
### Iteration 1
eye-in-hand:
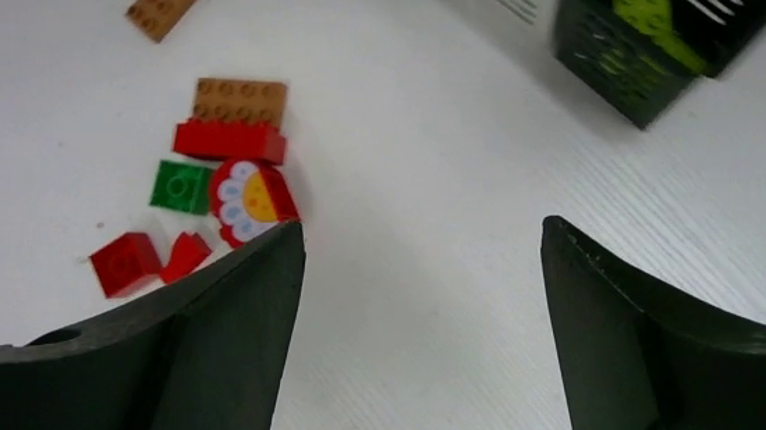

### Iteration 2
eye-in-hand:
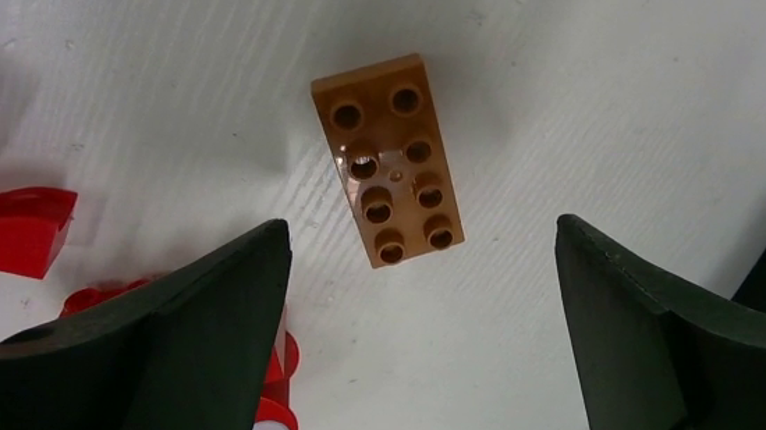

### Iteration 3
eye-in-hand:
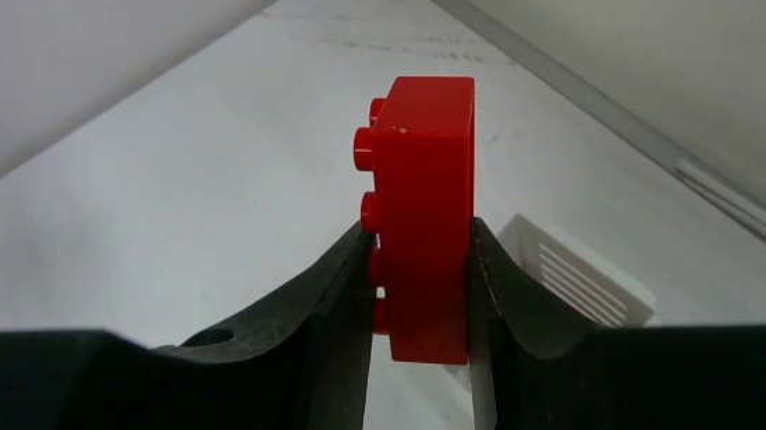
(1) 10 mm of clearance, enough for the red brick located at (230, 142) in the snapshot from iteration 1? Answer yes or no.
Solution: No.
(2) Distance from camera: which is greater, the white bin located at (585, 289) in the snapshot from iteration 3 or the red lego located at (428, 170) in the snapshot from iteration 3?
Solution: white bin
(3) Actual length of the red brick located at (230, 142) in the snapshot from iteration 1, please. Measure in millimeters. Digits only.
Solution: 70
